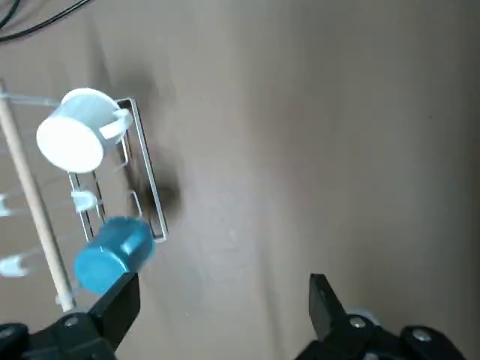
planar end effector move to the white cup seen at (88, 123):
0.150m to the left, 0.094m up
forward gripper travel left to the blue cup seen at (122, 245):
0.161m
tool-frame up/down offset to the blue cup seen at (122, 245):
0.039m down
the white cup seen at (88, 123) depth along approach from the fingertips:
0.150m
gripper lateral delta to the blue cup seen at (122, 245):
0.127m to the left
